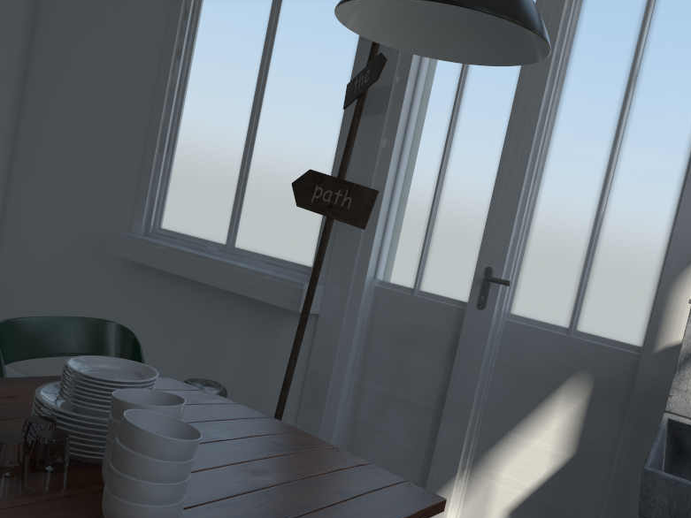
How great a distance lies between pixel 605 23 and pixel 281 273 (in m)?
1.81

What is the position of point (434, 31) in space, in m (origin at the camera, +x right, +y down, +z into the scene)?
(0.30, -0.75, 2.66)

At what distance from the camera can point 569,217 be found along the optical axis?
3070mm

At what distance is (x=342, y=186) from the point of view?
3422mm

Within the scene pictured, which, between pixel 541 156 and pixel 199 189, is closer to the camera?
pixel 541 156

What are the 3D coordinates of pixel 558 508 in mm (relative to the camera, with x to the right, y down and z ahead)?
(818, 958, 2966)

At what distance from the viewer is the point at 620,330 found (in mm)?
2912

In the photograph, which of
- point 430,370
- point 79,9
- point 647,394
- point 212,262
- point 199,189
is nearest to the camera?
point 647,394

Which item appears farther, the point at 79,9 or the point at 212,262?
the point at 79,9

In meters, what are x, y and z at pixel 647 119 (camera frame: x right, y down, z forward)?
(1.11, -0.51, 2.93)

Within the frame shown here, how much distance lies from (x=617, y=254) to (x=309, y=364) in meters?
1.48

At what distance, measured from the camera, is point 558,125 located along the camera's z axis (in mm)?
3132

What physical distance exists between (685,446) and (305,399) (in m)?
1.85

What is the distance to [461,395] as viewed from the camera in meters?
3.19

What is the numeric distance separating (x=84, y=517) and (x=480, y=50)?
193cm

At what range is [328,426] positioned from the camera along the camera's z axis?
142 inches

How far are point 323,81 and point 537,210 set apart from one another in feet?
4.32

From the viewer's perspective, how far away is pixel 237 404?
7.91ft

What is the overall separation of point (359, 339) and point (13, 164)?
3101 millimetres

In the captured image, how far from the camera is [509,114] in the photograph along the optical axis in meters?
3.26

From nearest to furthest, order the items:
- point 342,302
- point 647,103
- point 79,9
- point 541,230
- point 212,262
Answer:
point 647,103 < point 541,230 < point 342,302 < point 212,262 < point 79,9

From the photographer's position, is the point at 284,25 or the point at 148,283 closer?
the point at 284,25

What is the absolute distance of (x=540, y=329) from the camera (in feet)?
10.1
